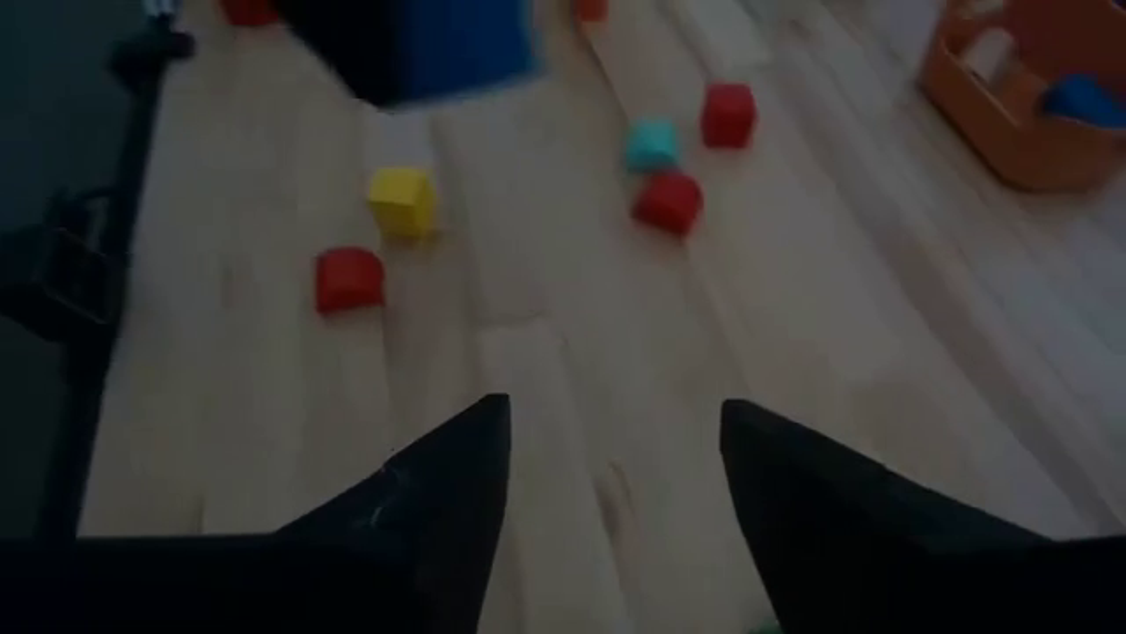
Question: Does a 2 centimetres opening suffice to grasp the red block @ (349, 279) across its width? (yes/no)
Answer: No.

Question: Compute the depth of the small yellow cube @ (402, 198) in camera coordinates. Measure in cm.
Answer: Looks like 33.6 centimetres.

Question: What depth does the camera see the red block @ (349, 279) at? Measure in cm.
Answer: Its depth is about 31.9 centimetres.

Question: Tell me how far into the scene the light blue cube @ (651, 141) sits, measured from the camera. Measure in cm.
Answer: Depth: 37.6 centimetres.

